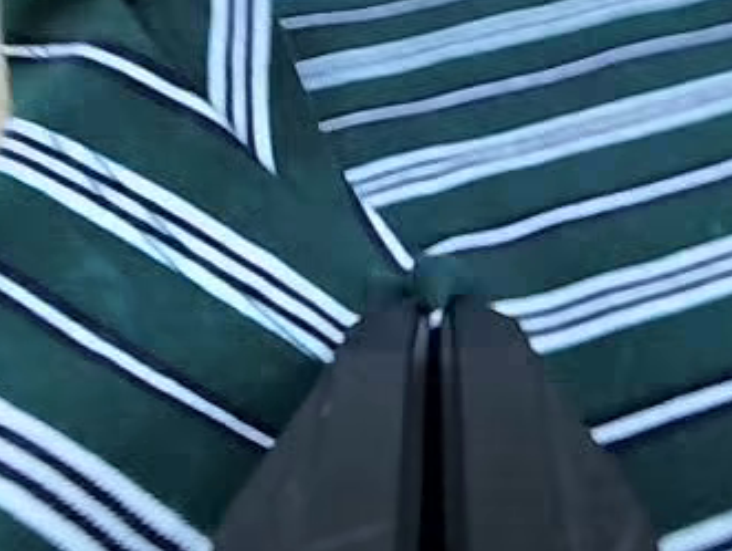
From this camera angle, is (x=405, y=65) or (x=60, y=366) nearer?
(x=60, y=366)

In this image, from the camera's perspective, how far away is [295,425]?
0.203 feet

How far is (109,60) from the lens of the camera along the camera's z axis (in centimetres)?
10.7

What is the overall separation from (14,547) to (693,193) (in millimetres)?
95

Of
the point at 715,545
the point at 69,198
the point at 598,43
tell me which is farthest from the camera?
the point at 598,43

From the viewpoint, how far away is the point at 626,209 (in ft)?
0.31

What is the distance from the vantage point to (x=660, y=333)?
0.260 ft

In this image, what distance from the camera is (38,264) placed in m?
0.09

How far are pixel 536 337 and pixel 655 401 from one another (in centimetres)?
1.5

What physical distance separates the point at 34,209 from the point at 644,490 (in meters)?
0.08

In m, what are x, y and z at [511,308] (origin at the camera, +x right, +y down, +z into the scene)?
(0.019, 0.004, 0.084)

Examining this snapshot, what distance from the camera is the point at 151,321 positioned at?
0.269 feet

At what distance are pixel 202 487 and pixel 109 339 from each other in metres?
0.02

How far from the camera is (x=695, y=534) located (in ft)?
0.21

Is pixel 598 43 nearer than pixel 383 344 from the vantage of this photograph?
No

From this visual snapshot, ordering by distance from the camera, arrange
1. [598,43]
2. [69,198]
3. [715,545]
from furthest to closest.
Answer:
[598,43] → [69,198] → [715,545]

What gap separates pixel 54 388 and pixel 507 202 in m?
0.06

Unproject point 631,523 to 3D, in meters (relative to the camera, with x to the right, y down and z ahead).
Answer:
(0.021, 0.020, 0.052)

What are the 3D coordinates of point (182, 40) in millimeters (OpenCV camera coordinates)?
(-30, -39, 112)

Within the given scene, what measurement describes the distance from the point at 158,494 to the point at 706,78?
11.1cm

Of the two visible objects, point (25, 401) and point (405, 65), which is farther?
point (405, 65)

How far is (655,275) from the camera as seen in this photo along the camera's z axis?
0.09m

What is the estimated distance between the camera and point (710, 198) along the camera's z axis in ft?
0.31
